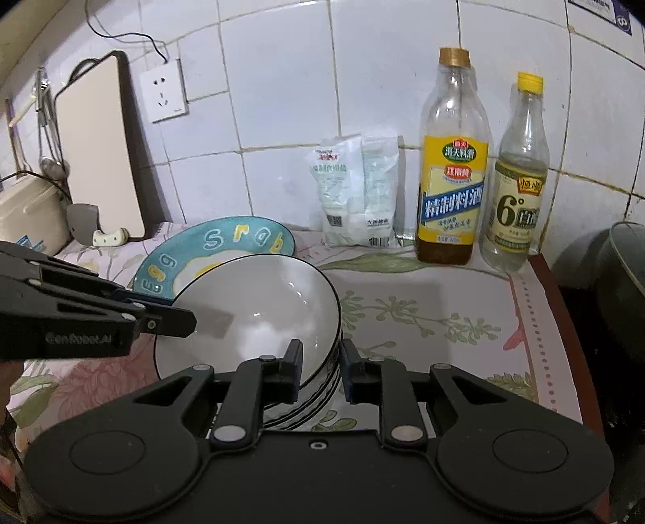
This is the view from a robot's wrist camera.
**Question:** If a robot misplaced the packet located at (354,171) onto the white outlet's location, which direction in the image fixes it, right or left?
**Answer:** right

**Question:** Measuring each object's horizontal distance from the right edge of the image, which is closer, the packet located at (354,171) or the white outlet?
**Answer:** the packet

**Question:** Imagine wiping the image blank with a sideways stroke beginning at the left border. Does the oil bottle located at (458,132) vanish ahead of the centre point?
**Answer:** no

